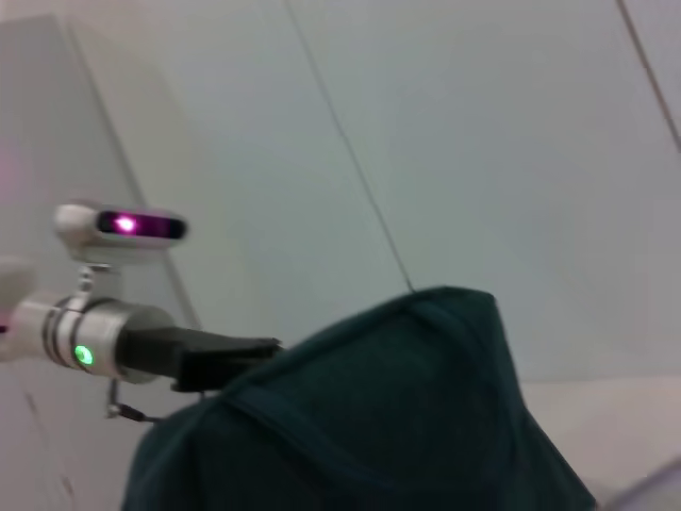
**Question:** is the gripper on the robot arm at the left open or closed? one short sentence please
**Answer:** it looks closed.

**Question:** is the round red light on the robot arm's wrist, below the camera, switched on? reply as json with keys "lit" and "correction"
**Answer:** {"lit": true, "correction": "the round light is green, not red"}

**Question:** From this vantage point, how far off is the spot at <403, 405> (mm)?
**Answer:** 338 millimetres

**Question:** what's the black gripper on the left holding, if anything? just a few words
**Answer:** a dark green piece of fabric

